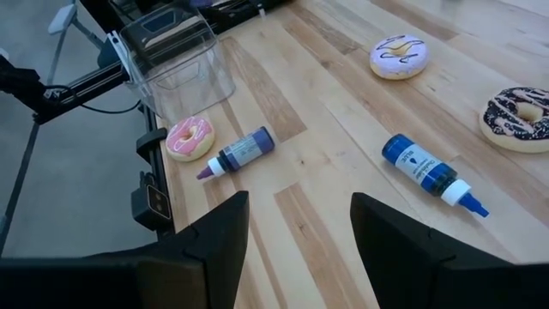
1. Turning the camera which way, left or right, would fail to move the donut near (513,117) toward the centre of the frame?
left
2. If a crop mistakenly cut the donut out of the photo, which half was kept, left or right?
left
3. Treated as a south-up map, would the bottle near (430,172) lie to the south of the donut?
no
4. In the picture, is moving to the bottle near (430,172) from the centre a move towards or away from the left edge?
away from
